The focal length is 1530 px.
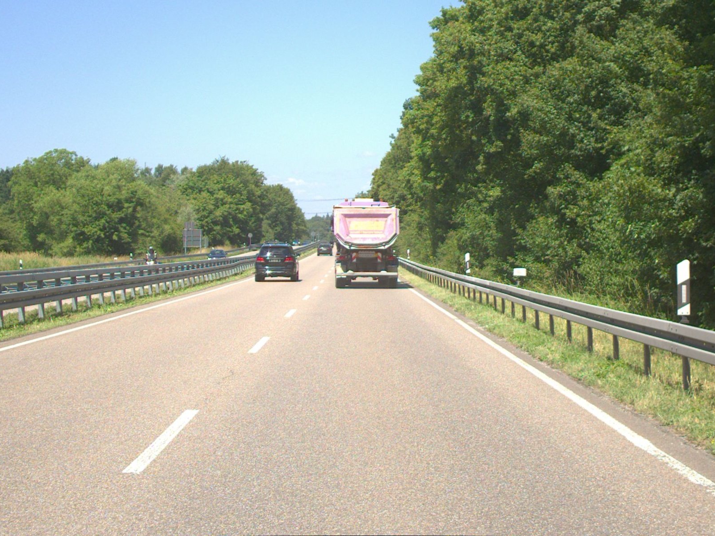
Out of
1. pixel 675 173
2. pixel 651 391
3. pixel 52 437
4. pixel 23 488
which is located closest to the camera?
pixel 23 488

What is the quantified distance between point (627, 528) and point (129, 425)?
5.65 meters

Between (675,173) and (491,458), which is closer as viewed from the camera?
(491,458)

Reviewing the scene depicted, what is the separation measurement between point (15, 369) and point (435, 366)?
5292 mm

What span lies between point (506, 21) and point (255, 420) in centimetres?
3643

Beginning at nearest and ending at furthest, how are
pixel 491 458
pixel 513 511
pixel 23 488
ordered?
pixel 513 511 < pixel 23 488 < pixel 491 458

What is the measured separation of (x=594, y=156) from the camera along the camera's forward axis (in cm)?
3718

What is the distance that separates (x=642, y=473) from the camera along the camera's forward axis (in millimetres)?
10438

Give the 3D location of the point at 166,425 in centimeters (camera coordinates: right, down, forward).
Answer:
(-161, 131, 1290)

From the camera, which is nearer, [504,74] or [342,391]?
[342,391]

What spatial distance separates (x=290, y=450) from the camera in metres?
11.4

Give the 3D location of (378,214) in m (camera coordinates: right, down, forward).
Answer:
(0.79, -2.04, 58.14)

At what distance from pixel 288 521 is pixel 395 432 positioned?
414cm

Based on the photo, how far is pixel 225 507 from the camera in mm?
9036

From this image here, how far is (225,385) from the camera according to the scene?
16.7 m

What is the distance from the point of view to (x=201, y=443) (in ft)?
38.7

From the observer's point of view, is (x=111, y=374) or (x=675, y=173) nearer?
(x=111, y=374)

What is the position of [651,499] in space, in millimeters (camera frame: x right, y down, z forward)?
(1801, 1410, 9389)

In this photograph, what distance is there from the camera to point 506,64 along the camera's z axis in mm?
45744

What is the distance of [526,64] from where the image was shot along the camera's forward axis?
4573 cm

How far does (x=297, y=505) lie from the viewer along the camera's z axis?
29.6 feet

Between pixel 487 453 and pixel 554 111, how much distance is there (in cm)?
2613

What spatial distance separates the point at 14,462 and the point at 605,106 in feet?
90.8
